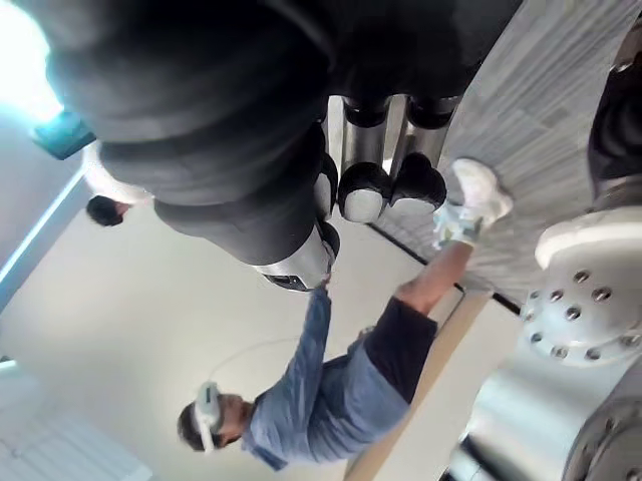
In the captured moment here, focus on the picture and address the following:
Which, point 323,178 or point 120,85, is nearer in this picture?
point 120,85

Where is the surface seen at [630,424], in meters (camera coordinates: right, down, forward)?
(0.167, 0.091, 0.154)

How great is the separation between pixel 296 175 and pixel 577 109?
3.195 feet

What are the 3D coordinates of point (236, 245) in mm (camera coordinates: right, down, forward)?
(-19, -2, 73)

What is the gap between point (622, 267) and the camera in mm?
189

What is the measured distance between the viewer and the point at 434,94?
9.0 cm

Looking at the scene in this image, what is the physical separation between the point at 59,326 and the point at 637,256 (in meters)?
2.31

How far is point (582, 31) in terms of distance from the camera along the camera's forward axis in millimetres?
587

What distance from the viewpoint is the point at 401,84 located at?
0.272 feet

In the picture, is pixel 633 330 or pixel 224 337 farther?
pixel 224 337

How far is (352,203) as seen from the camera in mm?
116

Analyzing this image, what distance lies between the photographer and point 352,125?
121 millimetres

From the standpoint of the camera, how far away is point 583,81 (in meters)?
0.66

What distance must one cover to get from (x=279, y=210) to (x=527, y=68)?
3.059 ft

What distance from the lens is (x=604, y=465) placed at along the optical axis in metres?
0.16

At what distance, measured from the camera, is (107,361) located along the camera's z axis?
68.52 inches

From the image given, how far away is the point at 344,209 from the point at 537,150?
1.04m

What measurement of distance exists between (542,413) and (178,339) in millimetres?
1880

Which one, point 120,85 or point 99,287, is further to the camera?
point 99,287

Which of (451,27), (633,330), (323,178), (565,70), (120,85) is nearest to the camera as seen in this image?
(120,85)

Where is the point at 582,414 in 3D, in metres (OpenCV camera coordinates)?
(0.165, 0.099, 0.182)

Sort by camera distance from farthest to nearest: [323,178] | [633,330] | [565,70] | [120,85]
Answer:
[565,70] → [633,330] → [323,178] → [120,85]

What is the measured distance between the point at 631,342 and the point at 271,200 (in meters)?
0.23
